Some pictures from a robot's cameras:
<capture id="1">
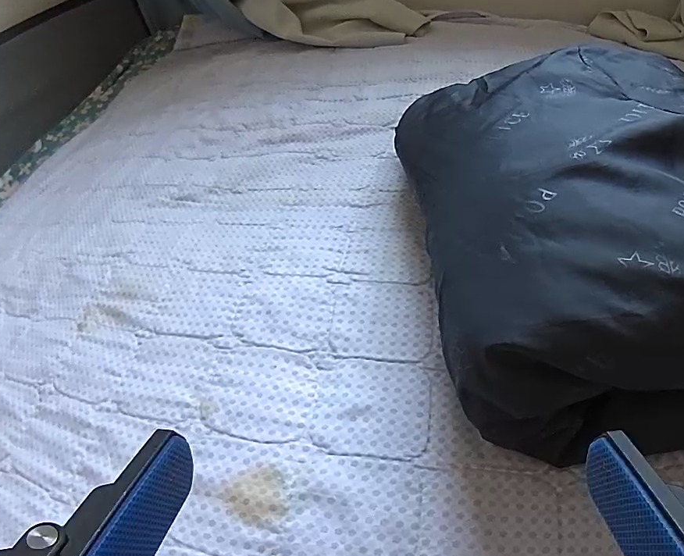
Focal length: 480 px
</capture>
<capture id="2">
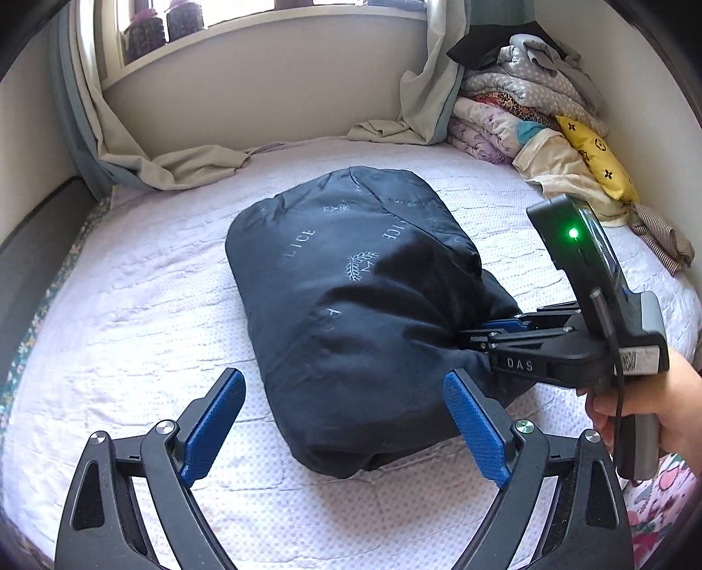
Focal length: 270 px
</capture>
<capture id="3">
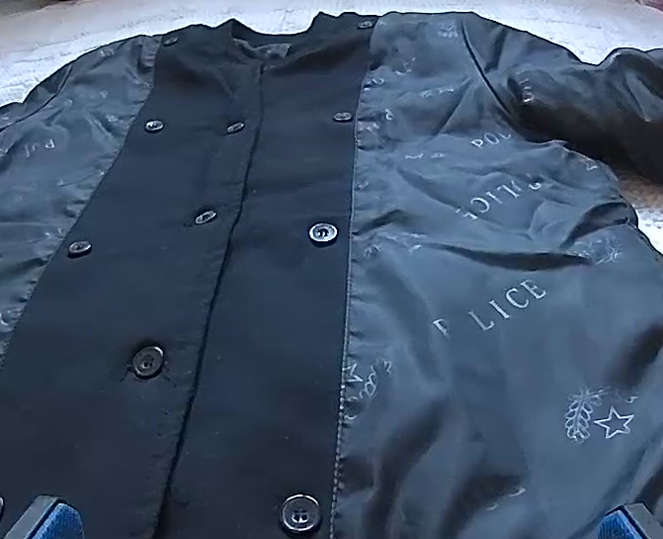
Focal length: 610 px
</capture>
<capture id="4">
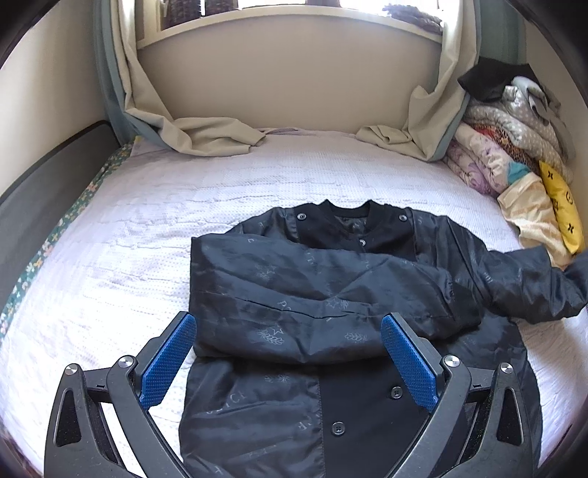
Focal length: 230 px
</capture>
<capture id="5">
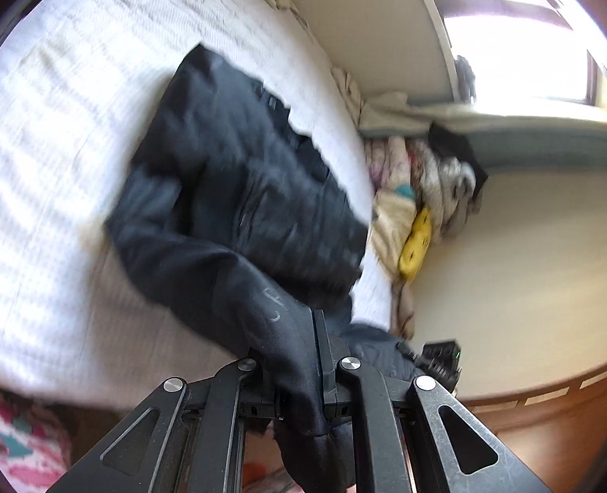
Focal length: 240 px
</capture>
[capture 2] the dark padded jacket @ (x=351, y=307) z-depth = 17.4 centimetres
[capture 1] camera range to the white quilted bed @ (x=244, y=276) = 38.8 centimetres
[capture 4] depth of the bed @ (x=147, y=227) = 43.3 centimetres
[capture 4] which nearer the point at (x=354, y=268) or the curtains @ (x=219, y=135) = The point at (x=354, y=268)
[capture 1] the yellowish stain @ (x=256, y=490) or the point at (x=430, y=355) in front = The yellowish stain @ (x=256, y=490)
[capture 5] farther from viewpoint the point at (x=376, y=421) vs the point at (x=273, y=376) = The point at (x=273, y=376)
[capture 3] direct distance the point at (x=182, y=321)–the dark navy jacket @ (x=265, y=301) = 4.0 centimetres
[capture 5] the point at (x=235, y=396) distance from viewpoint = 6.2 centimetres
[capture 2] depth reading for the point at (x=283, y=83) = 68.5 centimetres
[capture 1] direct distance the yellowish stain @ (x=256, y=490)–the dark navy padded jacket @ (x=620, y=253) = 22.4 centimetres
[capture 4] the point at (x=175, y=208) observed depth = 47.2 centimetres
